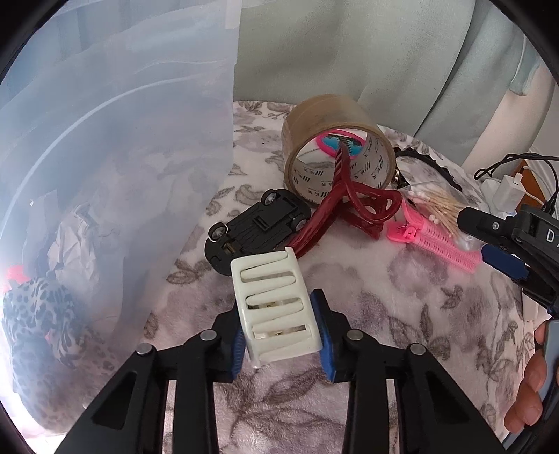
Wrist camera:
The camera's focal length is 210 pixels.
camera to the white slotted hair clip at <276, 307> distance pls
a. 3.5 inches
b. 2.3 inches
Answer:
a
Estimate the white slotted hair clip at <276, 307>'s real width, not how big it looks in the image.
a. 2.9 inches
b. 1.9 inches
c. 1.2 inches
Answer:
c
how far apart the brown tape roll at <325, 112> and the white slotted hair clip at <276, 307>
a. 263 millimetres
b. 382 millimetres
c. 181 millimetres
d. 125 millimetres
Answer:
d
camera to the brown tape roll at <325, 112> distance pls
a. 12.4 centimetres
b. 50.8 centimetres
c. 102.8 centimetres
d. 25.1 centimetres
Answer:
a
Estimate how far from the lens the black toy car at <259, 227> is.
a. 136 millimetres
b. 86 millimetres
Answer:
a
